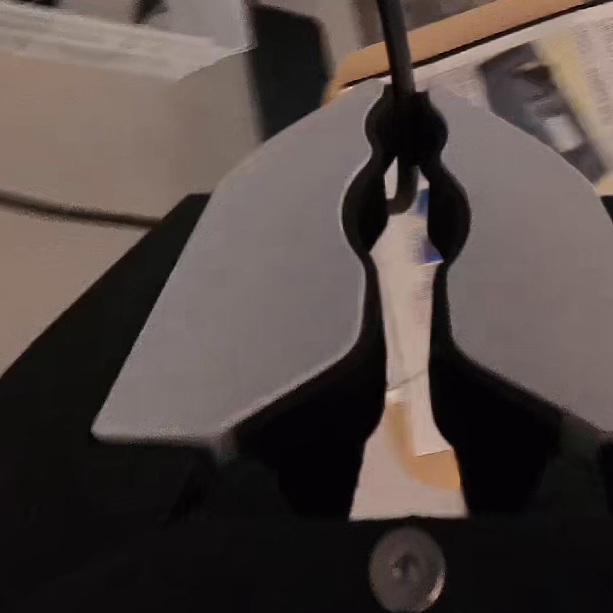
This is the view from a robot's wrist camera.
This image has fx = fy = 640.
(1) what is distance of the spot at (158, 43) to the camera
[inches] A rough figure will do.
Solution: 19 inches
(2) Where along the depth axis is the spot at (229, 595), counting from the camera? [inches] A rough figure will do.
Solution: 2 inches
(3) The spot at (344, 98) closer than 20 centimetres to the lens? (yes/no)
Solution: yes
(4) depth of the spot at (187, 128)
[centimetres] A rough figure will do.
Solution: 58 centimetres
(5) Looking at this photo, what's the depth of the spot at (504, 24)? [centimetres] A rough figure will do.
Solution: 44 centimetres
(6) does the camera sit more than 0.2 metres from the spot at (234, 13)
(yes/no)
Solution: yes
